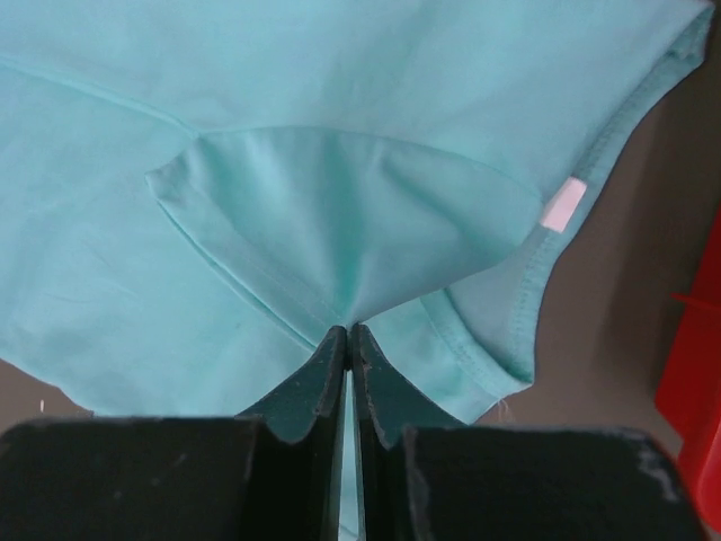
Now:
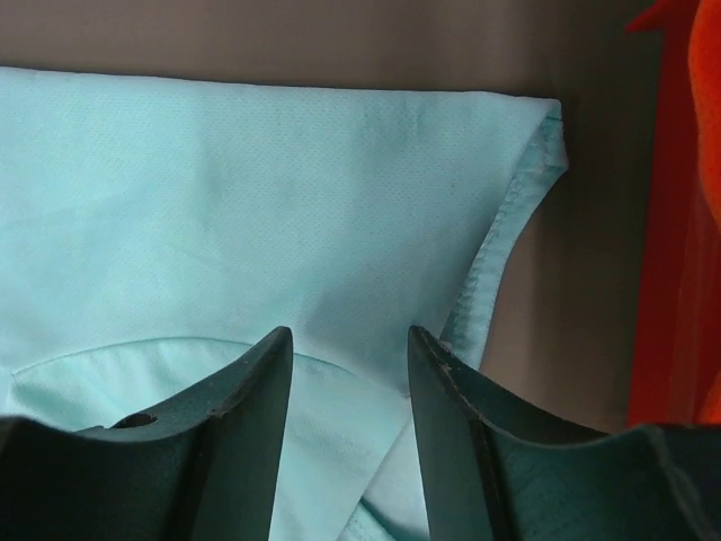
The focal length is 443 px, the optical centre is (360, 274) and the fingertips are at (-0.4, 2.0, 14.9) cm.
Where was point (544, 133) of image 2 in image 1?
[696, 27]
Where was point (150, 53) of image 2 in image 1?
out of view
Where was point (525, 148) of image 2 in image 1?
[680, 34]
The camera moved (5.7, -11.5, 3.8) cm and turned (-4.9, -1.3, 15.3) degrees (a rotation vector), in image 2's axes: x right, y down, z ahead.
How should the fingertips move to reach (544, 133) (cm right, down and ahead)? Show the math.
Same point in image 1: (696, 27)
Lens distortion: small
Corrected for the turn = (696, 27) rotated by (4.9, 1.3, -15.3) degrees = (645, -120)
Disparity in y = -120 - 133 = -253 px
Pixels from centre = -120 - 274 = -394 px
Depth = (focal length × move down - pixels from centre × move ahead) / disparity = (443 × (-11.5) - (-394) × 3.8) / (-253) = (-5094.5 - (-1497.2)) / (-253) = -3597.3 / (-253) = 14.2 cm
Right of the camera = (x - centre x) × depth / focal length = (544 - 360) × 14.2 / 443 = 5.9 cm
Down from the camera = (y - centre y) × depth / focal length = (133 - 274) × 14.2 / 443 = -4.5 cm
From the fingertips = (right, down, depth) - fingertips = (5.9, -4.5, 14.2) - (-0.4, 2.0, 14.9) = (6.3, -6.5, -0.7) cm
If I closed now, would that point be between the fingertips? no
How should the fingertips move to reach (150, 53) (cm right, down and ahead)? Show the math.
Same point in image 1: out of view, so can't triangulate
Depth ≈ 16.3 cm
Right of the camera = (x - centre x) × depth / focal length = (150 - 360) × 16.3 / 443 = -7.7 cm
Down from the camera = (y - centre y) × depth / focal length = (53 - 274) × 16.3 / 443 = -8.1 cm
From the fingertips = (right, down, depth) - fingertips = (-7.7, -8.1, 16.3) - (-0.4, 2.0, 14.9) = (-7.3, -10.1, 1.4) cm
If I closed now, would that point be between the fingertips? no
